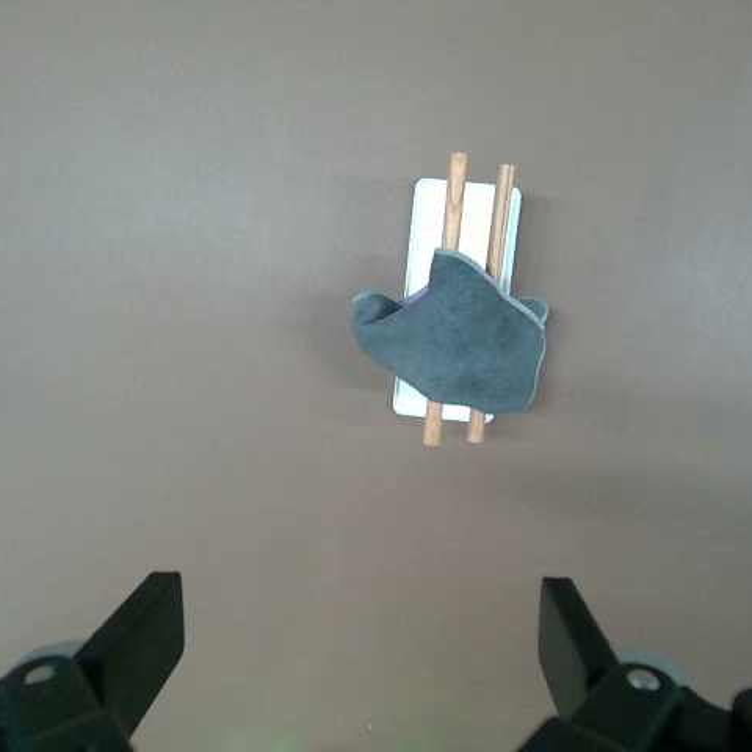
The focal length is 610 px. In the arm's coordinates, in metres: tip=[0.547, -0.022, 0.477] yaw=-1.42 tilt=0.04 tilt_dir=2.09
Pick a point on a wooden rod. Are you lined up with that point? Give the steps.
Wooden rod: at (456, 163)
Where the gripper would land: (410, 394)
Offset right in the picture ≈ 0.045 m
Offset up in the picture ≈ 0.203 m
Picture right, in the arm's axes = (cos(yaw), sin(yaw)) = (cos(-1.42), sin(-1.42)) = (0.150, -0.989)
Picture up, in the arm's axes = (-sin(yaw), cos(yaw)) = (0.989, 0.150)
Move = offset right × picture right + offset up × picture up = 0.045 × (0.150, -0.989) + 0.203 × (0.989, 0.150) = (0.208, -0.014) m
Goal = tip + move = (0.547, -0.022) + (0.208, -0.014) = (0.755, -0.036) m
Length of the move = √(0.208² + (-0.014)²) = 0.208 m
Lined up (within 0.02 m)? 0.208 ≥ 0.02, so no
